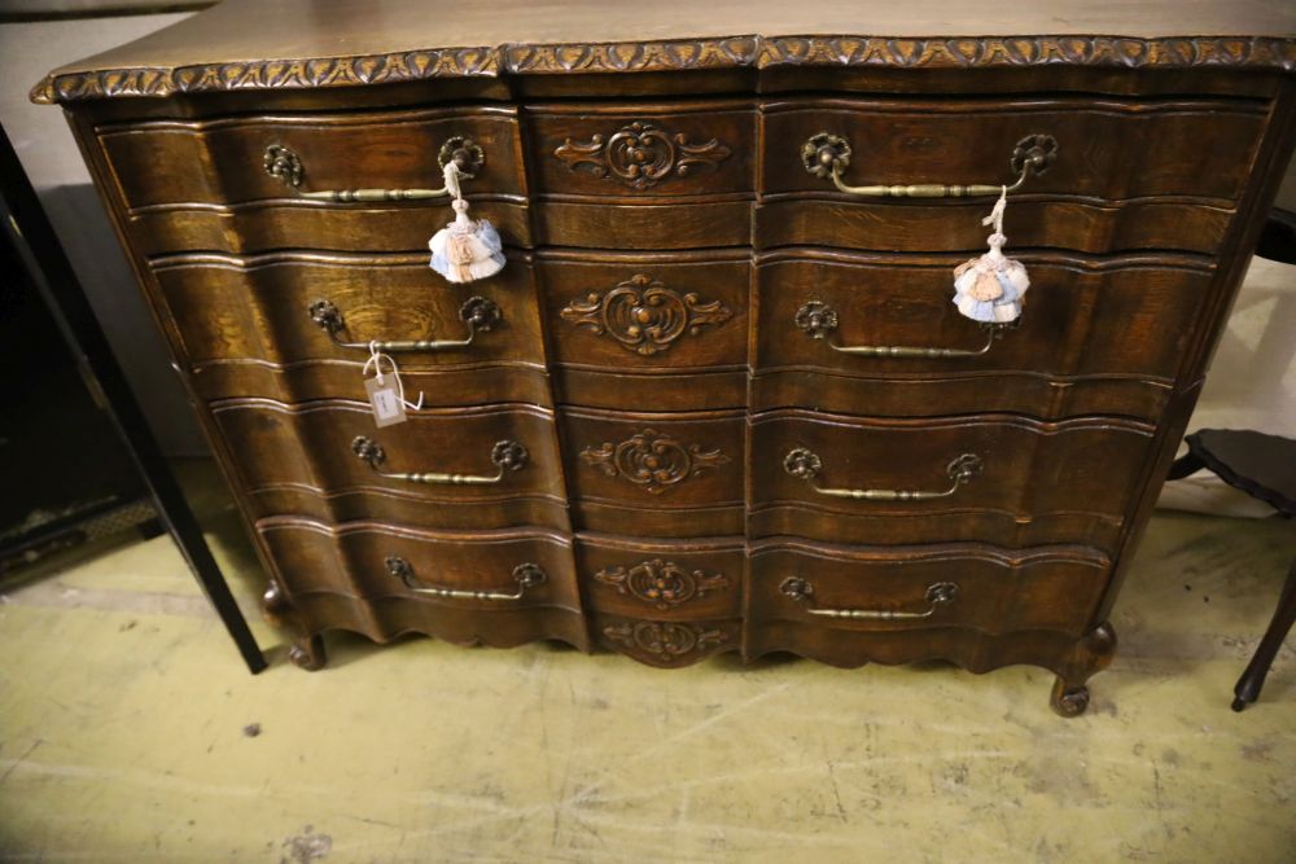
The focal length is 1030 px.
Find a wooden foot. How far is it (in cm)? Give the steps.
Position in the image: (1082, 670)
Opposite edges: (1058, 713), (1108, 623)
Size in pixels = sqrt((1108 - 1058)^2 + (713 - 623)^2) = 103 px
Actual size ≈ 12.1 cm
Depth = focal length * actual size / size in pixels = 1030 * 12.1 / 103 = 121.0 cm
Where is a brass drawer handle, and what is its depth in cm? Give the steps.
Position in the image: (837, 161)
Opposite edges: (801, 163), (1047, 169)
Size in pixels = sqrt((1047 - 801)^2 + (169 - 163)^2) = 246 px
Actual size ≈ 21.3 cm
Depth = focal length * actual size / size in pixels = 1030 * 21.3 / 246 = 89.2 cm
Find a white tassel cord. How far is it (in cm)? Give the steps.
Position in the image: (992, 277)
Opposite edges: (986, 323), (1005, 187)
Size in pixels = sqrt((1005 - 986)^2 + (323 - 187)^2) = 137 px
Actual size ≈ 12.1 cm
Depth = focal length * actual size / size in pixels = 1030 * 12.1 / 137 = 91.0 cm
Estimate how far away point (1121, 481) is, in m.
1.055
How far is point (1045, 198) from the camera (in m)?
0.906
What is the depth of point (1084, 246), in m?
0.924
